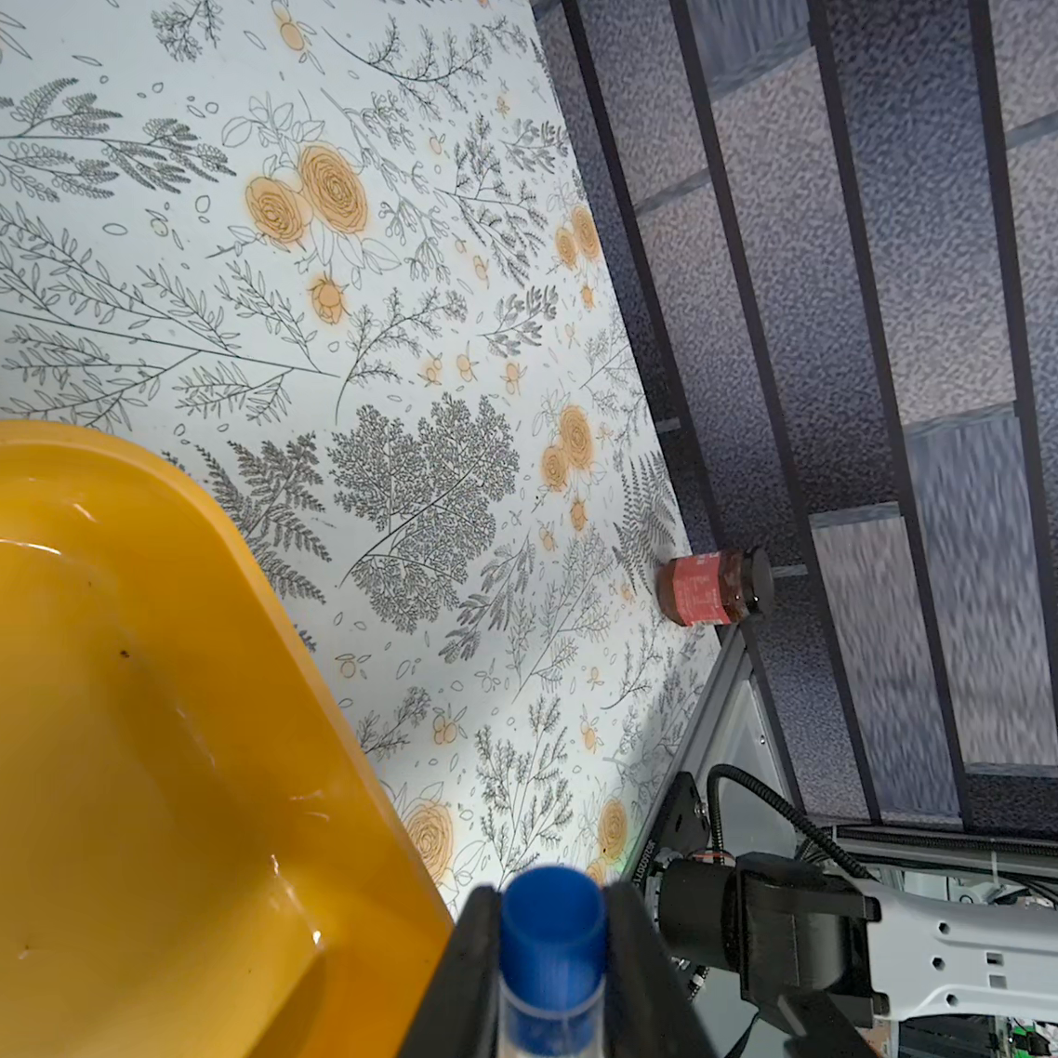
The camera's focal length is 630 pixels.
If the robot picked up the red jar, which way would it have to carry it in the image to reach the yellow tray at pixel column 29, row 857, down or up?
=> down
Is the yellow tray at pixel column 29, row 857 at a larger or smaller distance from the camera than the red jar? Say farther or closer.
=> closer
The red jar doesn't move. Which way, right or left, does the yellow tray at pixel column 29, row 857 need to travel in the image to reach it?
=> right
